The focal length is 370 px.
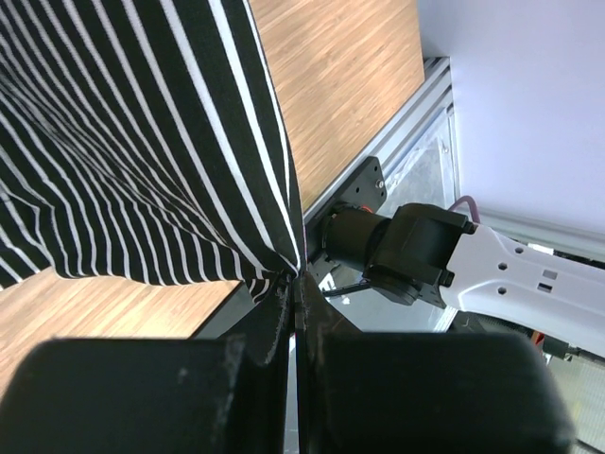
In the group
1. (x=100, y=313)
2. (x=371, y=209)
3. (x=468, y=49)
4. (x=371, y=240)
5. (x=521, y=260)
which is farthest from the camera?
(x=468, y=49)

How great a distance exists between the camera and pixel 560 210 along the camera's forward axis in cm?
58.7

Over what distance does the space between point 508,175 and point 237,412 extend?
0.669m

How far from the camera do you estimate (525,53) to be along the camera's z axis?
46.2 cm

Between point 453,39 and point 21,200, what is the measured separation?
0.528 m

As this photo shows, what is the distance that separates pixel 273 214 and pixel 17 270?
169 mm

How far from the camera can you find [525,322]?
0.865ft

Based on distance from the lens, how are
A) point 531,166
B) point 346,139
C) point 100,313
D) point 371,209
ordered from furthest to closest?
point 531,166
point 371,209
point 346,139
point 100,313

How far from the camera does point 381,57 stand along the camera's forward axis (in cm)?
40.6

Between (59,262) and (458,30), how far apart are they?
52.8 cm

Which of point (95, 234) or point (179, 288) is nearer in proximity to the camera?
point (95, 234)

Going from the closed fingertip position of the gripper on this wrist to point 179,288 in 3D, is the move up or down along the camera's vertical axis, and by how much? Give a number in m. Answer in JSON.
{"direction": "down", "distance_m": 0.029}

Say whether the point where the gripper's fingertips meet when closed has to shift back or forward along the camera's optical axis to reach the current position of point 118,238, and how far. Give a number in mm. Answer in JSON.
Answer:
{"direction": "forward", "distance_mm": 51}

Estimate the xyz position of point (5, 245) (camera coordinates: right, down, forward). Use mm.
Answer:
(-159, 9, 196)

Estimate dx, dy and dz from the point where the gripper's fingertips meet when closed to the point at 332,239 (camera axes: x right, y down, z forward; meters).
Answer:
(0.033, -0.007, 0.235)

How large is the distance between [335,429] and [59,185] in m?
0.218

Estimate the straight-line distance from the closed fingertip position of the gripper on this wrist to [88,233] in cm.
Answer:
13.0

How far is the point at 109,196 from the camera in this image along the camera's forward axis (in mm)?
197

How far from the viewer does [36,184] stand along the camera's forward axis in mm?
194

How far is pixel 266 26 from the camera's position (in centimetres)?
28.7

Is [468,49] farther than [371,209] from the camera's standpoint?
Yes

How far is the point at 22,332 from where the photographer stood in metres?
0.219

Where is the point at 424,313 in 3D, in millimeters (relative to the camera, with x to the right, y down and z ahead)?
(237, 165, 722)

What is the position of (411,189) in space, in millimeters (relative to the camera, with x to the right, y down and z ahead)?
(156, -57, 534)

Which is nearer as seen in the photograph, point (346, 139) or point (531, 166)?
point (346, 139)

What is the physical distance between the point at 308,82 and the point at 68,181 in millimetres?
219

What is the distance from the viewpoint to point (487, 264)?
28.4 cm
